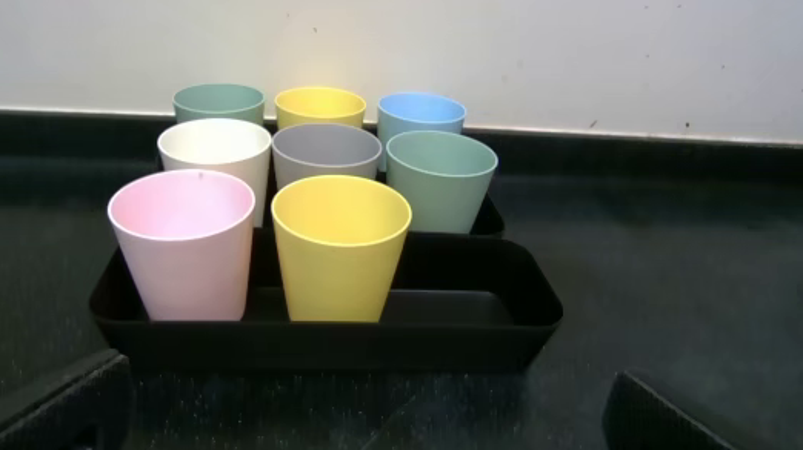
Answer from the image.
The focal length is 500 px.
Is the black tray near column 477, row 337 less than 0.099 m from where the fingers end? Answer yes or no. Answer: no
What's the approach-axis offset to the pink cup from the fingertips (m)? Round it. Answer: About 0.13 m along the axis.
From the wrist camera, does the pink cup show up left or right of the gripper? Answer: For the pink cup, it's left.
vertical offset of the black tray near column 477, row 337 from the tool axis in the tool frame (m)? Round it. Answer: Shift 0.10 m down.
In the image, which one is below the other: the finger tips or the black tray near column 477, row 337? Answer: In the image, the finger tips are below the black tray near column 477, row 337.
